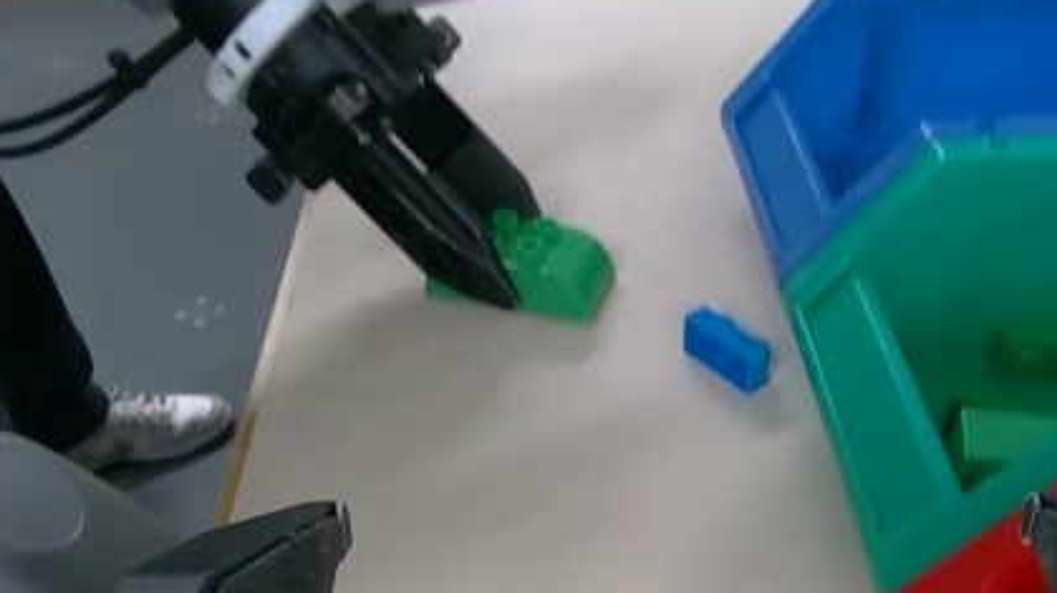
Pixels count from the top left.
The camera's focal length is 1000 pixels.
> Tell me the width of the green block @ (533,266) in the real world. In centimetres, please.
From the image, the width of the green block @ (533,266) is estimated at 4.0 cm.
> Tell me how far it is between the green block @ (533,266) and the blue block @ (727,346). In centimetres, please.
Taking depth into account, the green block @ (533,266) and the blue block @ (727,346) are 7.6 cm apart.
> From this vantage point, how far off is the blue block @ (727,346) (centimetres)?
From the lens, the blue block @ (727,346) is about 31.8 cm away.
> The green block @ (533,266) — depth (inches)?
The green block @ (533,266) sits 13.5 in from the camera.
